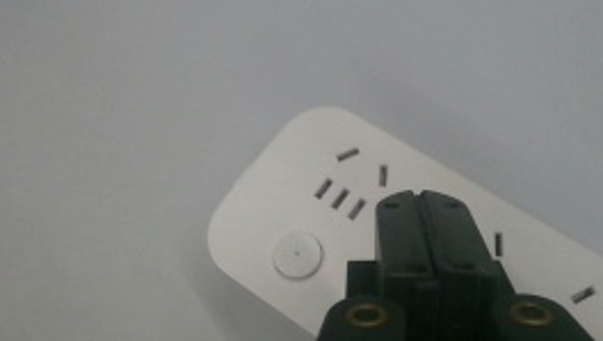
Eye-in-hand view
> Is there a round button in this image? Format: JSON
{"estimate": true}
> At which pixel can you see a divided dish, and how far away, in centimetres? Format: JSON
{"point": null, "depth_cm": null}
